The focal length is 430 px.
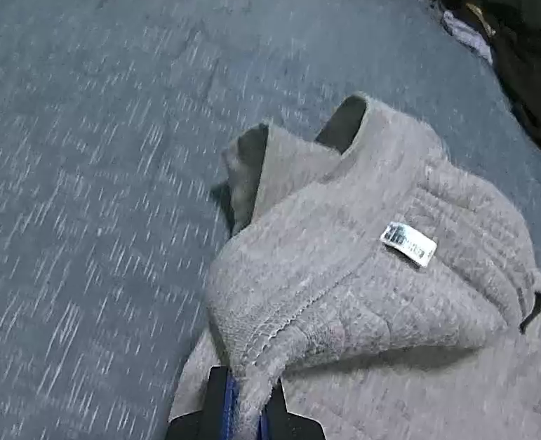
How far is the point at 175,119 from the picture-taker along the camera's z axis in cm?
31.0

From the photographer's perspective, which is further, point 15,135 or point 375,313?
point 15,135

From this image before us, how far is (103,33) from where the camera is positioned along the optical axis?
0.35 metres

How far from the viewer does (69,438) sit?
0.536 ft

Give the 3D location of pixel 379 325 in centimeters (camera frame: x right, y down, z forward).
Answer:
(4.0, 3.8, 15.1)

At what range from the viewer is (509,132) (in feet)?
1.77

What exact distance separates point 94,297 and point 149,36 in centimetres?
26.7

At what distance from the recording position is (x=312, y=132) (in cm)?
35.8

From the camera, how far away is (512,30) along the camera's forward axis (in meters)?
0.70

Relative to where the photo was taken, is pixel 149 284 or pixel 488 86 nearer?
pixel 149 284

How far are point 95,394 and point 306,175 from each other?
5.69 inches

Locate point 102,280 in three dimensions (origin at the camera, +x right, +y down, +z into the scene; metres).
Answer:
(-0.089, 0.031, 0.217)

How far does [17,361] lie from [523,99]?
29.12 inches

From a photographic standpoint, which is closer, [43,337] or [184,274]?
[43,337]

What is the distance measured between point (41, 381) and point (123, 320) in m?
0.05

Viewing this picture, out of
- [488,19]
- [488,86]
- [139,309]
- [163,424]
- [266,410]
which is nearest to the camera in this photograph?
[266,410]

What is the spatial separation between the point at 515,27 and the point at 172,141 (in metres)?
0.77

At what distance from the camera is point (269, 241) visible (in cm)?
17.4

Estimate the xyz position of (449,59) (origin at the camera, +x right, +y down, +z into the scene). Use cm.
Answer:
(28.3, -25.8, 61.2)

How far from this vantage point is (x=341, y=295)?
0.15m

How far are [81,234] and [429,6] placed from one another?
2.584 feet

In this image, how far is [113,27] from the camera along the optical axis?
363 mm

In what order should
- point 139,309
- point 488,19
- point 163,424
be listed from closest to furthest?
point 163,424, point 139,309, point 488,19
